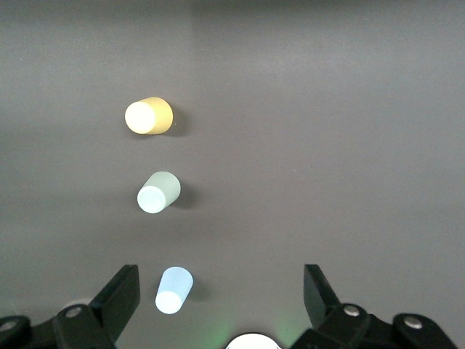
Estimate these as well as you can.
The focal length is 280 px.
Please report the distance between the lens and the blue cup.
a. 37 centimetres
b. 61 centimetres
c. 22 centimetres
d. 13 centimetres
b
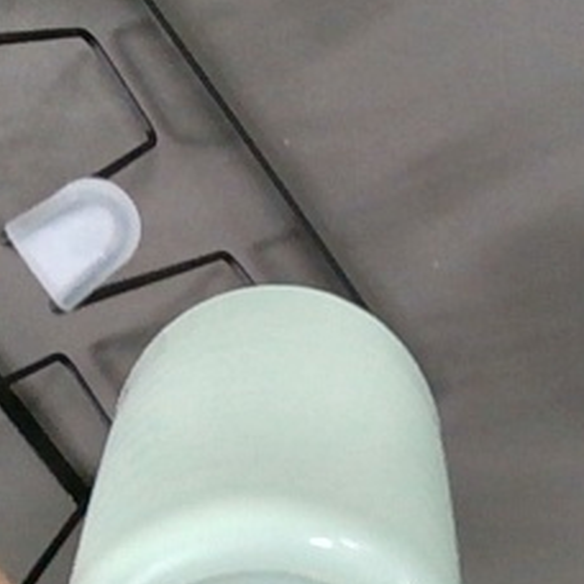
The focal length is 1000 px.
Please report the distance between the lens and the green cup.
a. 23 centimetres
b. 12 centimetres
b
